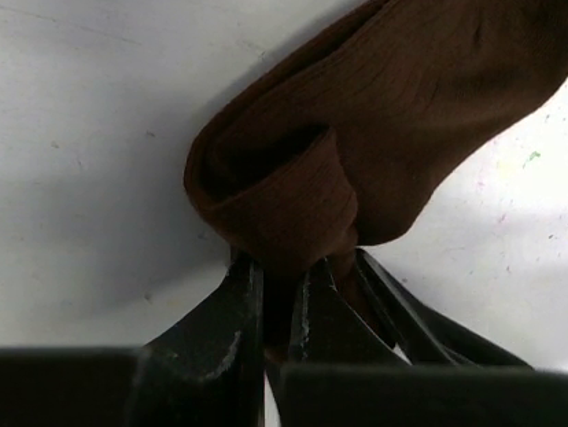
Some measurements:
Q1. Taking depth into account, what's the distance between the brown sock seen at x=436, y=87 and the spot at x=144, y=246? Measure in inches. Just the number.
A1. 4

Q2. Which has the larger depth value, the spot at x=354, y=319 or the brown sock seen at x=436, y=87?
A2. brown sock seen at x=436, y=87

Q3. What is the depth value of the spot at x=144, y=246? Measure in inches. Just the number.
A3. 6

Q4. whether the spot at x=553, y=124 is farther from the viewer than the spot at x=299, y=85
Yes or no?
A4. yes

